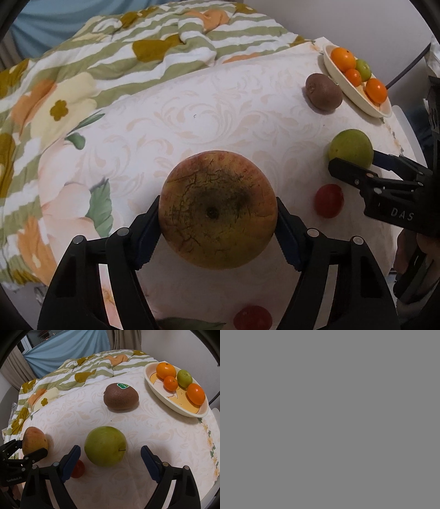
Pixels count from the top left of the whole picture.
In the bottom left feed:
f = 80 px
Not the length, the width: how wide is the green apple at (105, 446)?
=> Around 5.0 cm, I'd say.
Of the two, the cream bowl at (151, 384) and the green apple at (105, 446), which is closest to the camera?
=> The green apple is closest.
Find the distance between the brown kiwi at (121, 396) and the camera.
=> Roughly 13.1 cm from the viewpoint.
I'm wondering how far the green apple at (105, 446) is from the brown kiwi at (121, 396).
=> I'd say 8.4 cm.
